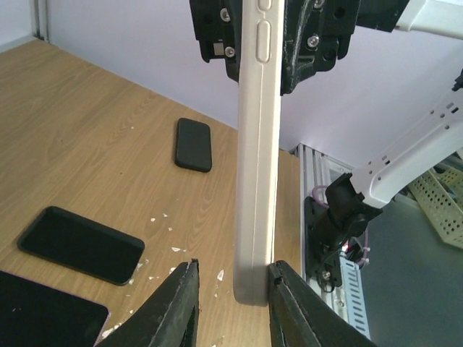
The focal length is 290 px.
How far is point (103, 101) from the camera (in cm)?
59.8
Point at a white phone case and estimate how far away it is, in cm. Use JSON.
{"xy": [262, 14], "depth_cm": 7.9}
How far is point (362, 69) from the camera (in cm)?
64.4
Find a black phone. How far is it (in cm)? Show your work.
Position in the image: (63, 238)
Edges: (29, 225), (137, 264)
Span in the image = √((137 − 29)² + (264 − 225)²) = 115 px
Physical span ≈ 14.7 cm
Distance = focal length × physical span ÷ span in the image = 290 × 14.7 ÷ 115 = 37.1 cm
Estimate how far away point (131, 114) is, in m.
0.607
